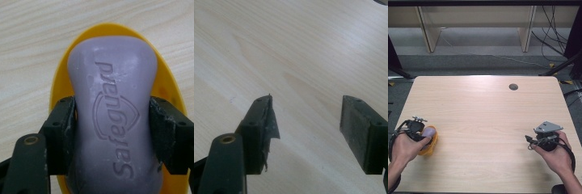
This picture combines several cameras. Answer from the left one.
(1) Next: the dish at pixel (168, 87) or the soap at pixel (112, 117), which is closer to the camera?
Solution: The soap
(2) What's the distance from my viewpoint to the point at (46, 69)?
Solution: About 6 in
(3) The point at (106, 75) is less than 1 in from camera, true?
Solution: Nope
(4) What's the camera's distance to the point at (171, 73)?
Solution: About 6 in
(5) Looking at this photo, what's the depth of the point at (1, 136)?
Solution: About 6 in
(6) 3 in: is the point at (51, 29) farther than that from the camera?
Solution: Yep
